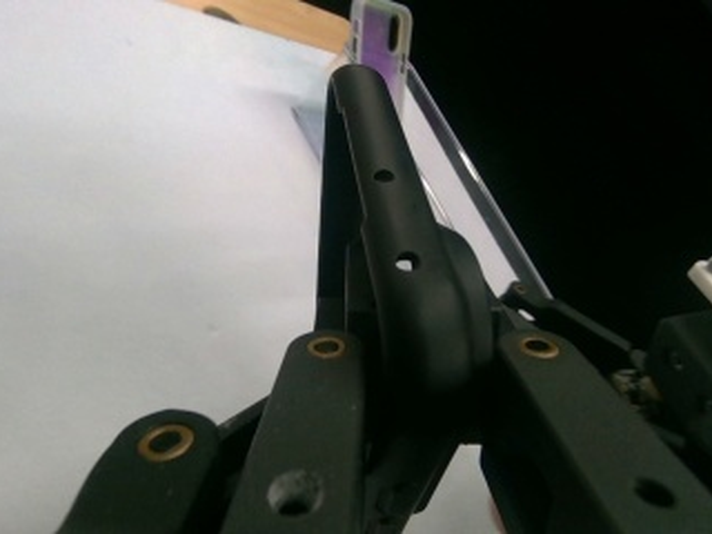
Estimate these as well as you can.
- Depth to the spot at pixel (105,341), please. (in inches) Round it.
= 8
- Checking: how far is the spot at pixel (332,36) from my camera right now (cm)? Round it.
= 51
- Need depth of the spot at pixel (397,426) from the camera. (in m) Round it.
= 0.07
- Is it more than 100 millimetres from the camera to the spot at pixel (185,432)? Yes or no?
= no
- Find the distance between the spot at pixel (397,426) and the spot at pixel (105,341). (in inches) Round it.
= 7
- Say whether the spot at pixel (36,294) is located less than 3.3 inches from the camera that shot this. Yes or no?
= no
